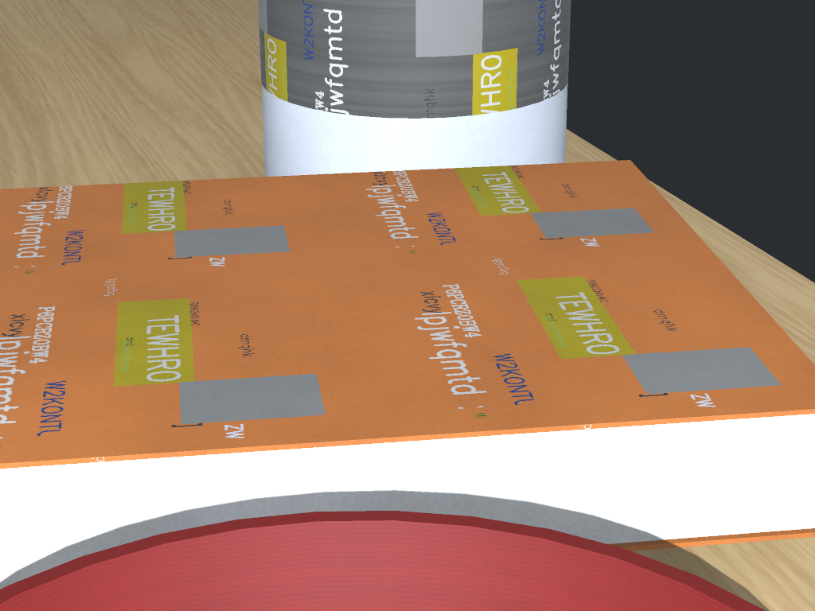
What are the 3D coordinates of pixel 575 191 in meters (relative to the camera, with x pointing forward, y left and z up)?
(0.419, -0.042, 0.029)

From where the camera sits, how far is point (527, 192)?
1.374 ft

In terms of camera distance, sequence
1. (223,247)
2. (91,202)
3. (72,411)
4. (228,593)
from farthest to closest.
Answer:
(91,202)
(223,247)
(72,411)
(228,593)

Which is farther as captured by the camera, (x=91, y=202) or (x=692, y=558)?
(x=91, y=202)

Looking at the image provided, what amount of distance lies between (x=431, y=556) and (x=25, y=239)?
0.176 metres

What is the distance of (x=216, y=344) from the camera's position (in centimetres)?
33.0

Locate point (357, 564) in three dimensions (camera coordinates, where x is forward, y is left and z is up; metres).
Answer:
(0.249, 0.007, -0.039)

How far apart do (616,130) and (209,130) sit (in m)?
0.658

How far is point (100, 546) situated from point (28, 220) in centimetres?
12.9

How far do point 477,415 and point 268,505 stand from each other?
0.041 m

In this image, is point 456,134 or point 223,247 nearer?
point 223,247

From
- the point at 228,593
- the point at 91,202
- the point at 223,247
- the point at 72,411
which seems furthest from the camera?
the point at 91,202

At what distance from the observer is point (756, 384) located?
0.312 metres

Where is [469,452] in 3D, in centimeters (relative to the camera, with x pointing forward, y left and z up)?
(29.7, -1.1, -2.6)

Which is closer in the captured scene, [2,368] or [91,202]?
[2,368]

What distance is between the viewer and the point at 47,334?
0.335 m

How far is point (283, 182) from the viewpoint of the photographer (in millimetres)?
427

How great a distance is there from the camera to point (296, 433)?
0.293 metres

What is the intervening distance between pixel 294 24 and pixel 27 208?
87 mm

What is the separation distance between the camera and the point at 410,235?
1.278 ft

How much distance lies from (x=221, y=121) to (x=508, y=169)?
171 millimetres

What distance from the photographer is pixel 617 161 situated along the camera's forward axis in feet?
1.452

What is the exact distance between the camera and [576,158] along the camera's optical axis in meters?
0.536
